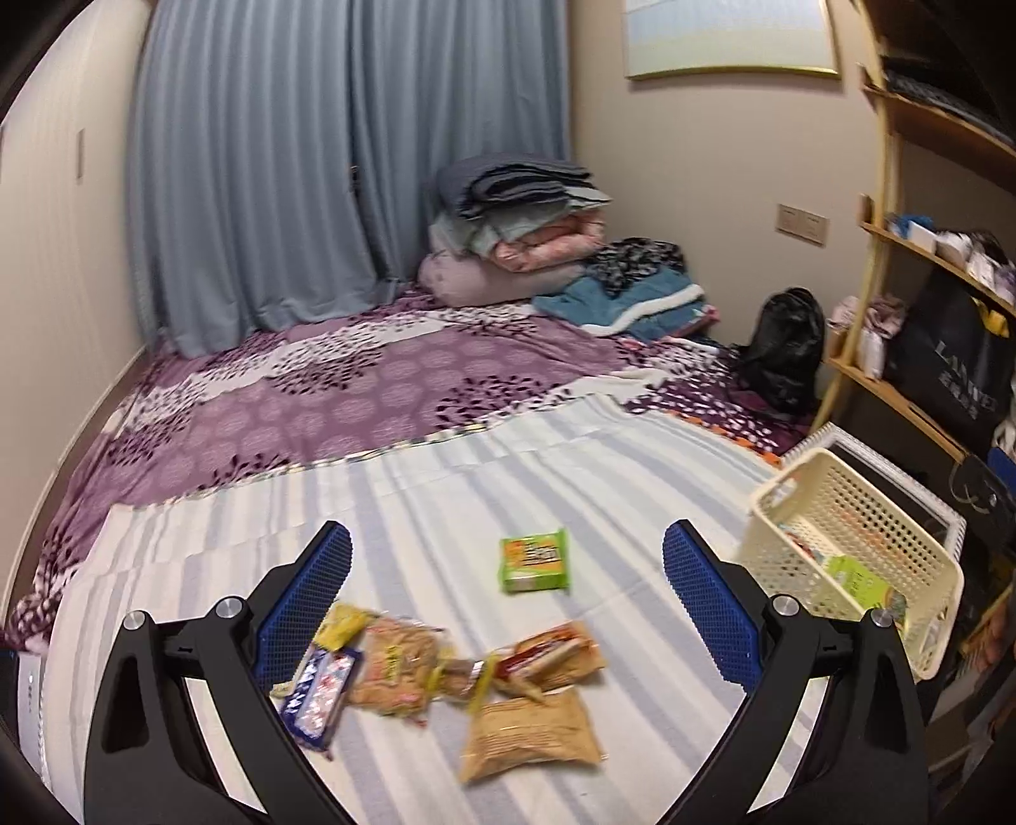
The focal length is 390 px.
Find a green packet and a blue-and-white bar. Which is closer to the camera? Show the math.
Green packet: pixel (534, 561), depth ≈ 37.9 cm
Blue-and-white bar: pixel (320, 695), depth ≈ 24.4 cm
Comparison: 24.4 < 37.9
Answer: blue-and-white bar
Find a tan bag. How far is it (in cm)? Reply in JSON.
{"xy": [530, 733], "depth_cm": 21.1}
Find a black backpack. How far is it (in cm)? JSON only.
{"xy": [784, 349], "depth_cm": 78.2}
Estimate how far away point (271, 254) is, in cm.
114.7
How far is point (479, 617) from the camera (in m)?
0.349
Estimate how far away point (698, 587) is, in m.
0.083
